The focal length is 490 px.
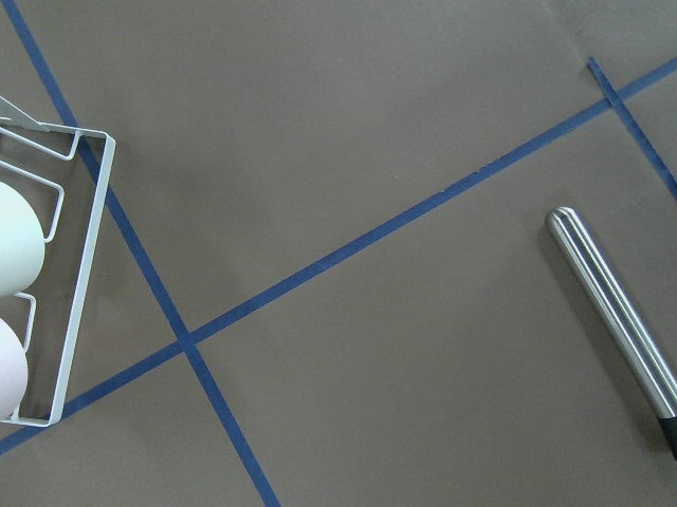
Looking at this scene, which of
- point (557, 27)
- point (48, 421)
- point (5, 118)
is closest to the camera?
point (48, 421)

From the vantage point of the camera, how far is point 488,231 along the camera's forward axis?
39.4 centimetres

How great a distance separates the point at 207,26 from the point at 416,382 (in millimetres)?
338

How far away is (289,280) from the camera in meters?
0.387

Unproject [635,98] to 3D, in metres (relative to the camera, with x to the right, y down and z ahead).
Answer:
(0.248, -0.132, 0.410)

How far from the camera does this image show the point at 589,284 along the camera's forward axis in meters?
0.378

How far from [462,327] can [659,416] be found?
159 mm

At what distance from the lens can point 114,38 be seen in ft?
1.347

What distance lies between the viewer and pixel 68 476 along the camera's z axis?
1.198 feet

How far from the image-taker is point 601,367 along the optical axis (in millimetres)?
381

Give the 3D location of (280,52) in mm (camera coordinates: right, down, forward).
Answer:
(-49, -171, 411)

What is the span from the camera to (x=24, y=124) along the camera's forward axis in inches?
15.28

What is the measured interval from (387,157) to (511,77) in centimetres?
12.6

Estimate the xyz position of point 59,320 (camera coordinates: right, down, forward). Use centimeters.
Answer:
(-21.5, 4.9, 37.8)

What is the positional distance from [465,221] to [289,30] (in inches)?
8.57

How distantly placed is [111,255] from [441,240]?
0.857 ft

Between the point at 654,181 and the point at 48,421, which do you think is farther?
the point at 654,181

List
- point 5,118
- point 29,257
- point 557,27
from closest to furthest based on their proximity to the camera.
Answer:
1. point 29,257
2. point 5,118
3. point 557,27

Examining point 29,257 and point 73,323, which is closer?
point 29,257

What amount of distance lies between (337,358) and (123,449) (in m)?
0.174

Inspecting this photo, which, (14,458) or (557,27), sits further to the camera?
(557,27)

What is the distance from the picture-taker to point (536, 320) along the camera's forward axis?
0.385 m

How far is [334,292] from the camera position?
0.386 meters
